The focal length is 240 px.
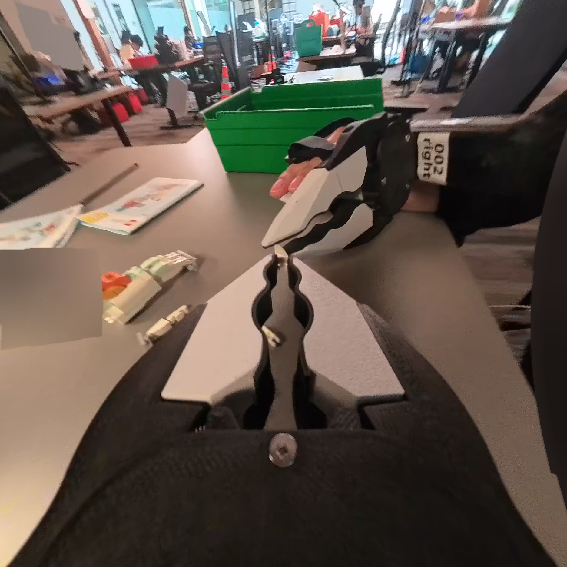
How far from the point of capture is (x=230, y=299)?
99 mm

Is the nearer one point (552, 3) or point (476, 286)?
point (476, 286)

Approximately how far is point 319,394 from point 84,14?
302.59 inches

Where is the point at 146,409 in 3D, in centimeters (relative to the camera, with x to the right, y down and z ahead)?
(-3.4, 3.1, 6.1)

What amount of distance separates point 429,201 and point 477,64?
462.7 centimetres

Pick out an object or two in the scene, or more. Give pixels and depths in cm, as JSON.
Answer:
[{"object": "grey table", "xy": [215, 213], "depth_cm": 38.0}, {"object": "pale part-built model", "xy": [143, 282], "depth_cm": 23.9}, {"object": "green bin", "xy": [278, 131], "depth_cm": 39.5}]

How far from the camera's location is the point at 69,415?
190 millimetres

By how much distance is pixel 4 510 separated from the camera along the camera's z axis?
0.154 meters

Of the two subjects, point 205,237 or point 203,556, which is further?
point 205,237

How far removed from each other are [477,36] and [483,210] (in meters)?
4.965

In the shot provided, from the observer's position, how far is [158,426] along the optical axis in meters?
0.058

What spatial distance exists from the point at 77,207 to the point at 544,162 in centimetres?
58.9

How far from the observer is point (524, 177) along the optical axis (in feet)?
0.489

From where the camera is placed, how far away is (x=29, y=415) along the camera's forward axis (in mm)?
193

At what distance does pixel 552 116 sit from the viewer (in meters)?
0.137

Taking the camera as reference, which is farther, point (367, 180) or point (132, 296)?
point (132, 296)

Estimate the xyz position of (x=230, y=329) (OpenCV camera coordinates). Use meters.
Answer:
(-0.018, 0.016, 0.084)

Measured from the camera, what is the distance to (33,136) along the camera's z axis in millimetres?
1570
